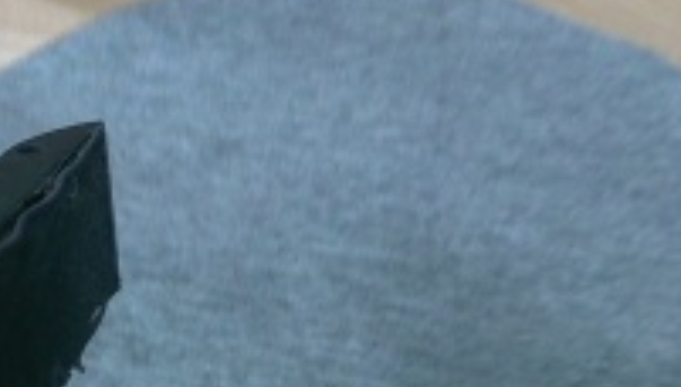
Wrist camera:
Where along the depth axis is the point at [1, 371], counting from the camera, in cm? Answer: ~6.9 cm
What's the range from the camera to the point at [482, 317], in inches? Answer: ~5.8 in
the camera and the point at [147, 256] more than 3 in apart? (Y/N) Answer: Y
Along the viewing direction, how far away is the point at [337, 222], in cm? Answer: ~15.6 cm
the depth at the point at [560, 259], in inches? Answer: ~6.0 in
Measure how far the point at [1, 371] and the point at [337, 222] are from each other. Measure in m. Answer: ~0.093 m
